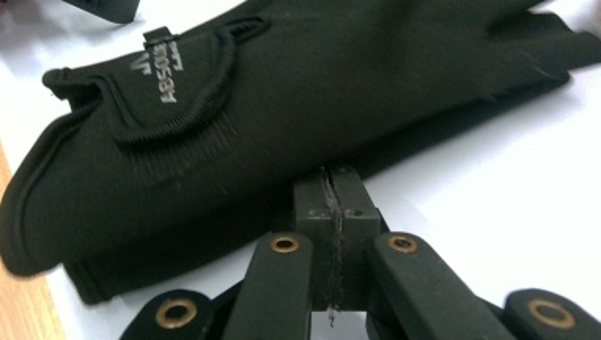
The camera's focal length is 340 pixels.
Depth comparison between the black glove located at x=290, y=82 and the surface at x=199, y=189: which is farther? Tell me briefly.

The black glove located at x=290, y=82, by depth.

Checking: how far is the surface at x=397, y=103 from my camera right now, in cm? Tell me briefly.

About 9.9 centimetres from the camera.

For the surface at x=287, y=92 and the surface at x=14, y=74, whose distance to the camera is larger? Answer in a sentence.

The surface at x=14, y=74, it's more distant.

Give me the depth of the surface at x=493, y=11. Report lengths in cm. Answer in a sentence.

I'd say 12.6 centimetres.

